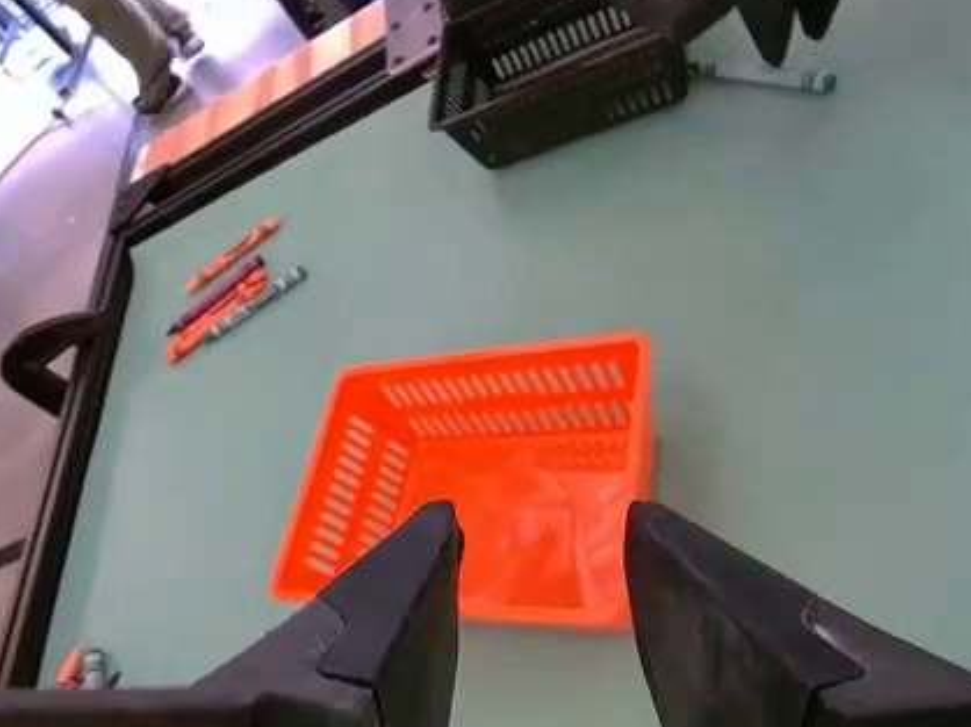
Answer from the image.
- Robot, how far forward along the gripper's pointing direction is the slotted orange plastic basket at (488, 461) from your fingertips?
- 23.2 cm.
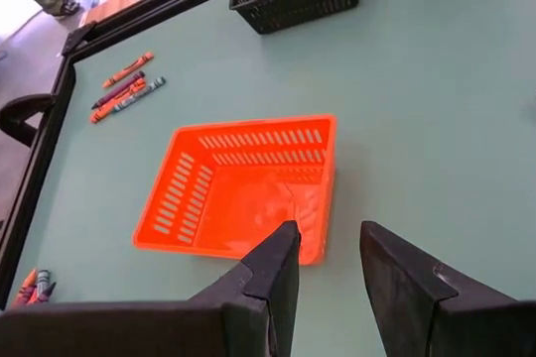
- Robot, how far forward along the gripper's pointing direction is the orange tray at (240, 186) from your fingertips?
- 19.1 cm.
